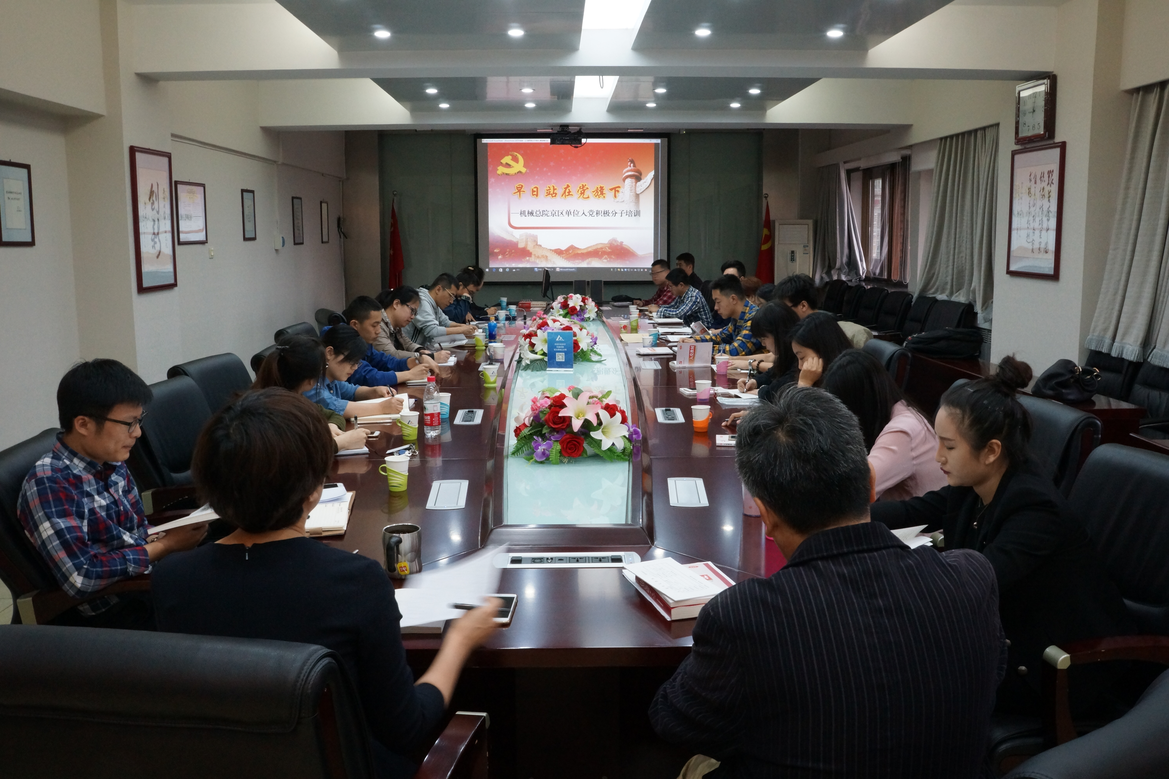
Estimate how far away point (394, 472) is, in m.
2.895
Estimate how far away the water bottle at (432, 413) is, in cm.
370.8
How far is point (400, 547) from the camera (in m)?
2.136
